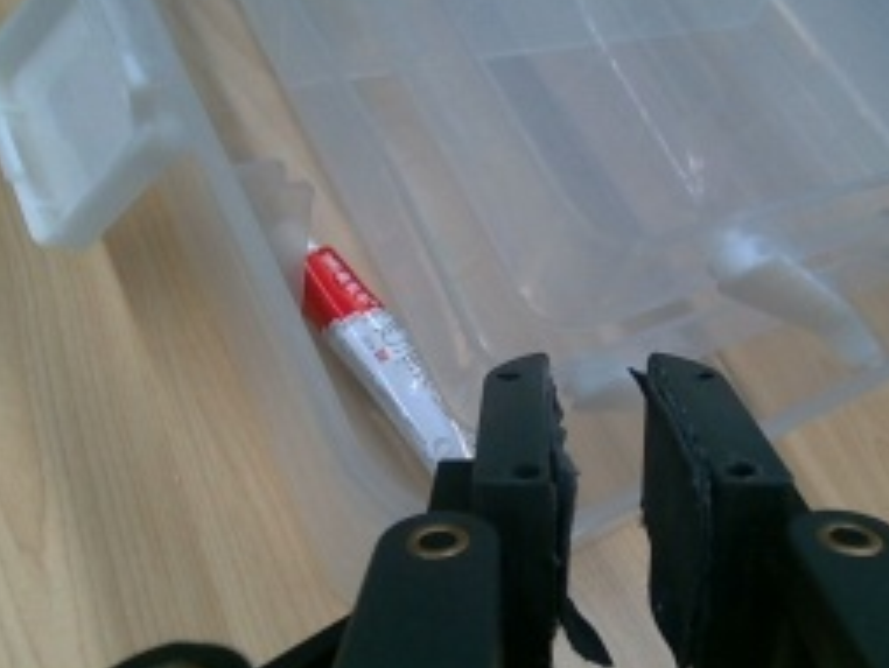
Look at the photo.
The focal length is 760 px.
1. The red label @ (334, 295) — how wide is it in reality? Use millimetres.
20 mm
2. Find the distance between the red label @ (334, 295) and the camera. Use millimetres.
247 mm
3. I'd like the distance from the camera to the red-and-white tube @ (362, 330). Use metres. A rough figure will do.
0.24 m
